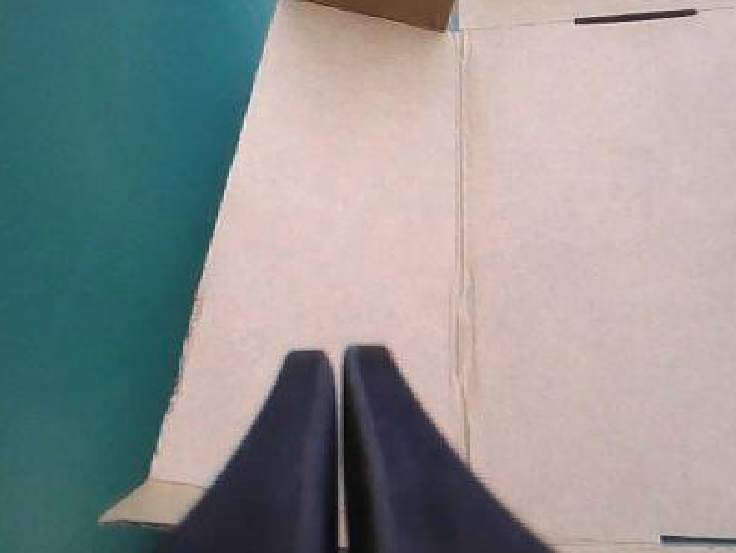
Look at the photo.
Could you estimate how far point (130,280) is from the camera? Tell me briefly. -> The camera sees point (130,280) at a depth of 380 millimeters.
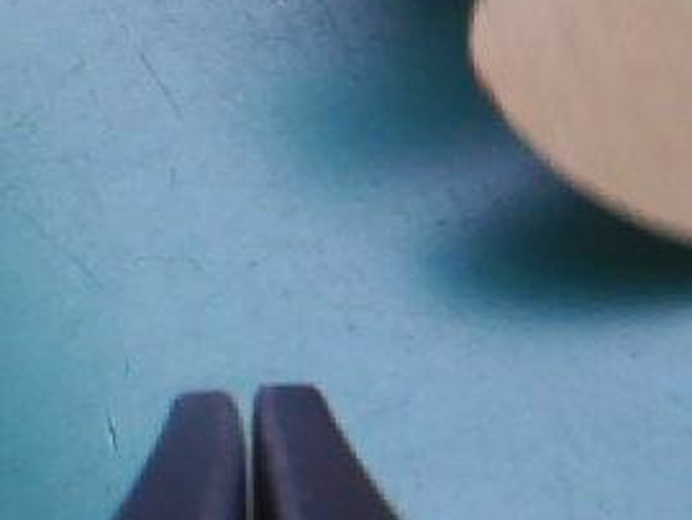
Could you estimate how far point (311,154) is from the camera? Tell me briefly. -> The camera sees point (311,154) at a depth of 331 millimeters.
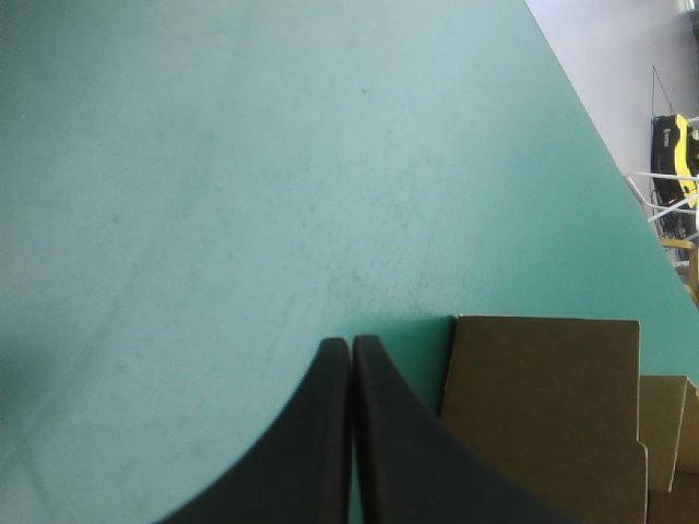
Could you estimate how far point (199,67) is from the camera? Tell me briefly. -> The camera sees point (199,67) at a depth of 226 millimeters.
